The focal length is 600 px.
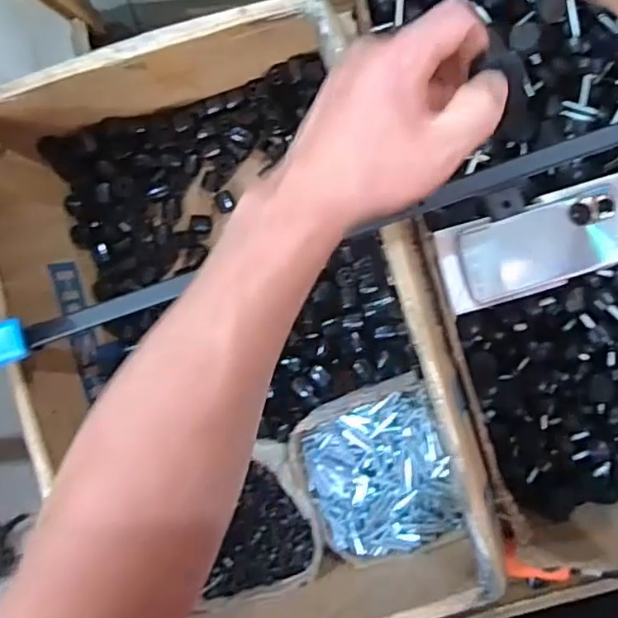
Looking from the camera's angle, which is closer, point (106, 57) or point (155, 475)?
point (155, 475)

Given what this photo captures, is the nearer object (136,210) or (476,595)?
(476,595)

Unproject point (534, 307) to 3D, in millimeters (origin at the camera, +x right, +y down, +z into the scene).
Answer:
(223, -3, 568)

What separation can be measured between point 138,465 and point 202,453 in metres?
0.029

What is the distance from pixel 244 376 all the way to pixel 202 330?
1.25 inches

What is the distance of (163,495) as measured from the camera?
0.303m

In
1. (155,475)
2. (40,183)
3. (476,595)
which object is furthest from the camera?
(40,183)

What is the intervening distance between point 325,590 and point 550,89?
1.762ft

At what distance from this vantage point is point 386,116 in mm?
302

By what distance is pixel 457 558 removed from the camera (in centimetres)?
55.3

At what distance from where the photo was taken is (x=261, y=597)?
2.034ft

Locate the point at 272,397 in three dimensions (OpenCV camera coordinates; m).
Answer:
(-0.035, 0.089, 0.654)

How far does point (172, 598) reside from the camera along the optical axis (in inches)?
12.32

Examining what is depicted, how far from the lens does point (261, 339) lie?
317mm

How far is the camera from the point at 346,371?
0.648 meters

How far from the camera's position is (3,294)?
21.21 inches

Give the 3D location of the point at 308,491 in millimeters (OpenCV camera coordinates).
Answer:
(4, 173, 615)

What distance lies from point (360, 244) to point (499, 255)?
141 millimetres

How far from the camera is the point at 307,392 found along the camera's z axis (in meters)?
0.654

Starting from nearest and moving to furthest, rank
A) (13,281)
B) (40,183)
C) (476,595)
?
(476,595) < (13,281) < (40,183)

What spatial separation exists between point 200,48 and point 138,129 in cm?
16.8

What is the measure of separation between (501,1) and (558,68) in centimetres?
8.9

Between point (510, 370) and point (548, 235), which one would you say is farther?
point (510, 370)
